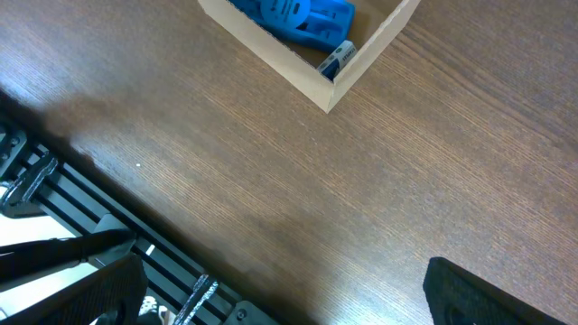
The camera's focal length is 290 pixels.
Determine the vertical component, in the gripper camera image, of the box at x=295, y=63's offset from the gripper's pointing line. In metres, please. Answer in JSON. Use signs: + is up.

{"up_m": 0.04}

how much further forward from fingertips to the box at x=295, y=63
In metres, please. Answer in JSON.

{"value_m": 0.21}

